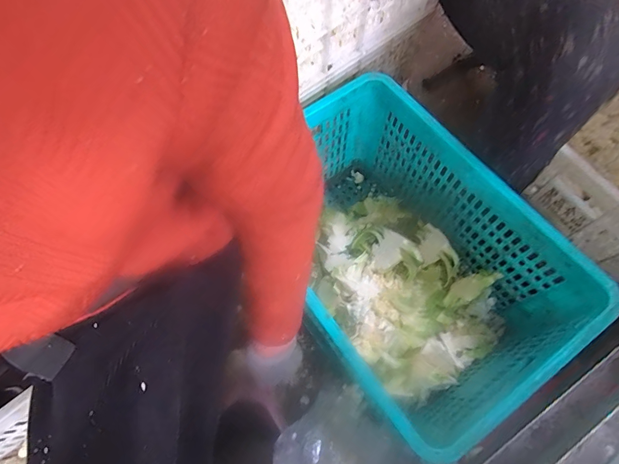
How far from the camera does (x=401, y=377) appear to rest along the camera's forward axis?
64.3cm

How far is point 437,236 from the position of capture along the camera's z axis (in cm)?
72.5

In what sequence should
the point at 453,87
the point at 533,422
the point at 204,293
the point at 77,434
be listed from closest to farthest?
the point at 77,434 → the point at 204,293 → the point at 533,422 → the point at 453,87

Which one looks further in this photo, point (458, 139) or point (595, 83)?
point (458, 139)

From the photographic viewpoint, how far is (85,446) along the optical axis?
0.794ft

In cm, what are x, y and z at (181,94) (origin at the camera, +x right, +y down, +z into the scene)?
(-4.2, -4.5, 11.9)

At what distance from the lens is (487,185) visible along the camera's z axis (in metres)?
0.58

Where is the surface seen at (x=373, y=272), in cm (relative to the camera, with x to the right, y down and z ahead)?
(12.9, 8.2, 73.3)

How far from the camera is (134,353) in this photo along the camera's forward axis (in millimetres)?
272

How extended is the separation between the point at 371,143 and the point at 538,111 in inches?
13.84

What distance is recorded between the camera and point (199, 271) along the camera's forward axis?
313mm

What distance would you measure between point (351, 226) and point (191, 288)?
1.707 feet

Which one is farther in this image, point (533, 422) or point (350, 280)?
point (350, 280)

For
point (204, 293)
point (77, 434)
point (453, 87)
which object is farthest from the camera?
point (453, 87)

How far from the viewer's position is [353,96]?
666 mm

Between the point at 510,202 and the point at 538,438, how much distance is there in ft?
1.06

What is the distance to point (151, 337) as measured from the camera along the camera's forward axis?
279 millimetres

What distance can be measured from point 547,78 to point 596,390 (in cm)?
40.2

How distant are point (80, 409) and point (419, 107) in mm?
608

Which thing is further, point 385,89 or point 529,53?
point 385,89

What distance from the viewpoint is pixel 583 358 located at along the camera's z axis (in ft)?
1.74

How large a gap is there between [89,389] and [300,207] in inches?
8.71

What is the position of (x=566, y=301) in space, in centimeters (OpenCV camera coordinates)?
(40.0, 10.9, 57.9)
